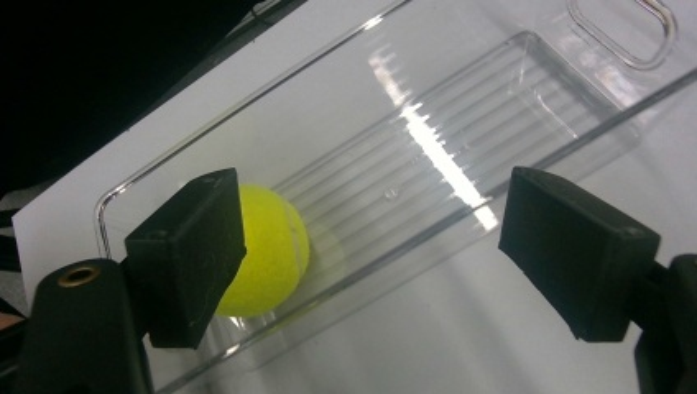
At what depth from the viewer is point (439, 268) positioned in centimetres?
19.1

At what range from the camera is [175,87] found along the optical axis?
1156mm

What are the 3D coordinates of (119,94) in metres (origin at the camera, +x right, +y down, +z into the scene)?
(-0.690, -0.309, 1.070)

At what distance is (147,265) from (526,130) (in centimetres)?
19.8

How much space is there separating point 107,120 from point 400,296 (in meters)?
1.245

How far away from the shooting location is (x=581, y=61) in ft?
0.669

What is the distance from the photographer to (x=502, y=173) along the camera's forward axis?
196mm

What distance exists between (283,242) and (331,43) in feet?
0.543

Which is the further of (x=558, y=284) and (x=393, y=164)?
(x=393, y=164)

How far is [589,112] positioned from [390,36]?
0.133m

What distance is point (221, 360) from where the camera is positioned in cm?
20.6

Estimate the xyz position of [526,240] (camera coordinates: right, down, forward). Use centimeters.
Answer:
(4.5, 1.1, 9.0)

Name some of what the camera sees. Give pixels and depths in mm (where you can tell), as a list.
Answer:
- yellow-green tennis ball (267,250): 161 mm
- long clear ribbed plastic tray (461,138)

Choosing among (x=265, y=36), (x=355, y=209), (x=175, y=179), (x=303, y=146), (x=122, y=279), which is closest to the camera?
(x=122, y=279)

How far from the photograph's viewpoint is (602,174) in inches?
7.20

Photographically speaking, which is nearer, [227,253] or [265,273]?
[227,253]

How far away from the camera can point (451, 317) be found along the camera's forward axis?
181 mm

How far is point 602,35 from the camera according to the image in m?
0.206
